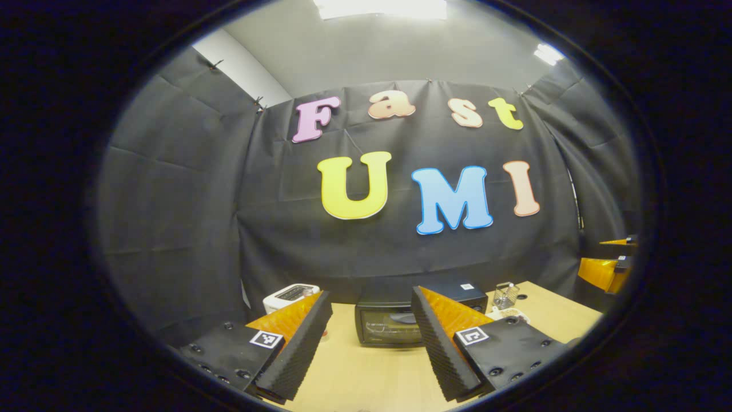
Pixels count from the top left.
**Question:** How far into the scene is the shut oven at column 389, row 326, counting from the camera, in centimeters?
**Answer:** It's 39 cm away.

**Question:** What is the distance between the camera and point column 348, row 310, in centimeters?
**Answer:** The depth is 69 cm.

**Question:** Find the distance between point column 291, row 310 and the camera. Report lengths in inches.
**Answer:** Estimated at 4 in.

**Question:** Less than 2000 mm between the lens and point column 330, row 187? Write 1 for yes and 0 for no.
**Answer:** 1

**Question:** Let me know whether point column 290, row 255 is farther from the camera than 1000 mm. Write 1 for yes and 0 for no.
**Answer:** 0

